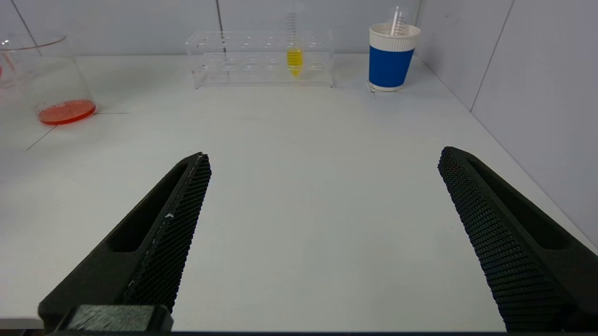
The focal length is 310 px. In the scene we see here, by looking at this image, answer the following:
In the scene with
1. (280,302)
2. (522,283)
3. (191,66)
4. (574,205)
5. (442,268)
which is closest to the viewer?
(522,283)

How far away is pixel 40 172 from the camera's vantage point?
34.0cm

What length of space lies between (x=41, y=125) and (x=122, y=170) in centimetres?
18.9

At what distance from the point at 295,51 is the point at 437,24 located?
270 mm

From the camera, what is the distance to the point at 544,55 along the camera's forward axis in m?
0.313

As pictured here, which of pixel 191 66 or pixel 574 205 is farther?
pixel 191 66

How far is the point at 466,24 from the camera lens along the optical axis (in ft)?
1.489

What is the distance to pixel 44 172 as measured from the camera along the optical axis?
13.38 inches

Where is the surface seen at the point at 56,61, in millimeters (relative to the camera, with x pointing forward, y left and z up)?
(384, 312, 141)

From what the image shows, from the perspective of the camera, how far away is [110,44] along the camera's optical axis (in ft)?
2.112

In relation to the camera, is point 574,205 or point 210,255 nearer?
point 210,255

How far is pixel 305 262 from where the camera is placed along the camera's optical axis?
0.813 ft

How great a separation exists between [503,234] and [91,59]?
79.1cm

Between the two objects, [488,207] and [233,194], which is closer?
[488,207]

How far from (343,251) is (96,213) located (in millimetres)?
237

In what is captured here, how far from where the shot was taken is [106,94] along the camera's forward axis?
497mm

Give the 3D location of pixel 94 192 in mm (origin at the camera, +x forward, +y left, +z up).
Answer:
(315, 216, -21)

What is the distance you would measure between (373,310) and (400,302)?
21mm

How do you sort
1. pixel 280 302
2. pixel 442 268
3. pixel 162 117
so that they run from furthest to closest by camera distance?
pixel 162 117 → pixel 442 268 → pixel 280 302

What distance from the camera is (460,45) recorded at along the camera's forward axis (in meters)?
0.473

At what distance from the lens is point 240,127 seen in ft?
1.362

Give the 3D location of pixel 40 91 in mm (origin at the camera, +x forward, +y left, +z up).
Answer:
(394, 340, 105)

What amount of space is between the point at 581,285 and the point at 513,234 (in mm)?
18
